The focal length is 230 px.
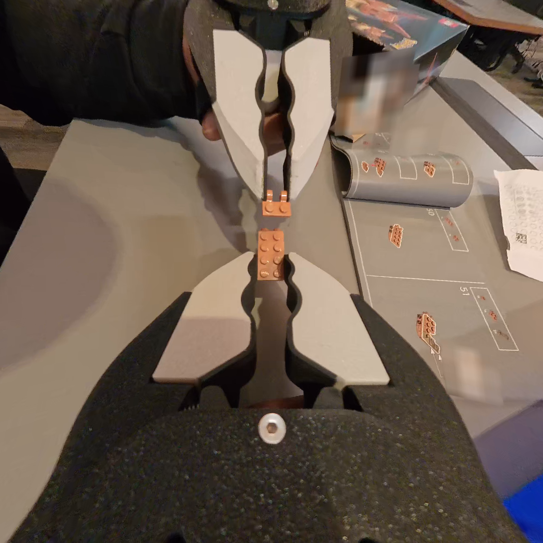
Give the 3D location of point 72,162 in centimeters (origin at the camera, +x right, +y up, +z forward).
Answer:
(-19.9, 10.9, 22.8)

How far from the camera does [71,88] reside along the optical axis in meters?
0.23

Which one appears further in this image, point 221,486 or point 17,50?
point 17,50

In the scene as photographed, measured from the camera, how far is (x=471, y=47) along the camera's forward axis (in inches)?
74.65

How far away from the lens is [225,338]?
0.245 feet

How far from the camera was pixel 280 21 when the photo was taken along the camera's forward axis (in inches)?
5.07

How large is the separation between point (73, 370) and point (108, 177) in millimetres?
178

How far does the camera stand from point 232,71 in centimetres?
12.2

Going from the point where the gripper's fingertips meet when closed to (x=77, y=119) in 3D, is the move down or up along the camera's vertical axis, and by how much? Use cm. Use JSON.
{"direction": "up", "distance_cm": 16.4}

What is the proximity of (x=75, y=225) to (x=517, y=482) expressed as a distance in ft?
1.19

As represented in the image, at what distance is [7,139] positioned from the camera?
1.33m

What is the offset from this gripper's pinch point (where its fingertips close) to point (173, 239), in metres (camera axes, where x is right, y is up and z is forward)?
(-0.085, 0.019, 0.054)

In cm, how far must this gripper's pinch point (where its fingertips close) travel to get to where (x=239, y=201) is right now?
11.0

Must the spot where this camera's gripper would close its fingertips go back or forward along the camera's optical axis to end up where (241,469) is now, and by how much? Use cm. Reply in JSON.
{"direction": "back", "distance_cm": 10.0}

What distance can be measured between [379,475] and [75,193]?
28.3 centimetres

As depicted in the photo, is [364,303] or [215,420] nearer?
[215,420]

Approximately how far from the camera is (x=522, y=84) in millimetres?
2944

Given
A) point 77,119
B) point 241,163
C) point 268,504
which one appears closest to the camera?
point 268,504

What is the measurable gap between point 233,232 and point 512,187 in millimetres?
326

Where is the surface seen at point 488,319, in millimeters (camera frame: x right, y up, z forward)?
(184, -40, 193)

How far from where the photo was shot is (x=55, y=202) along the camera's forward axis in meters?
0.20

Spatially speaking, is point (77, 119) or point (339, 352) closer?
point (339, 352)

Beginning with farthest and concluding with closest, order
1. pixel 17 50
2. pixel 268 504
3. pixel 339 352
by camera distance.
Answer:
1. pixel 17 50
2. pixel 339 352
3. pixel 268 504

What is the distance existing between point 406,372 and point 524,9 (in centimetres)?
346.8

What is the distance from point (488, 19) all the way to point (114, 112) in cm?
247.6

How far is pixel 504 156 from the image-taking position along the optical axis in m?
0.34

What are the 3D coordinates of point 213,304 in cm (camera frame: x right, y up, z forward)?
(-2.3, -1.3, 8.9)
